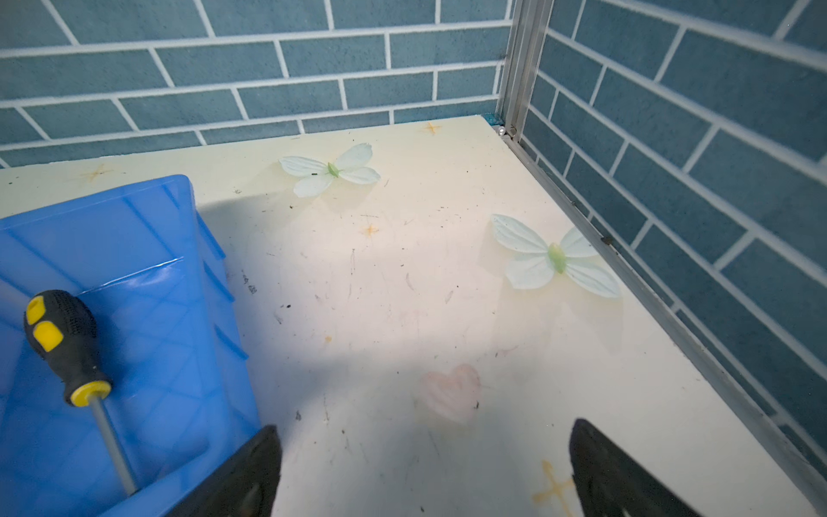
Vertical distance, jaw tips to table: 7.4 cm
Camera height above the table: 17.8 cm
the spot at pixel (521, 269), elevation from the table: 0.0 cm
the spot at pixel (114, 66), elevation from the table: 7.2 cm
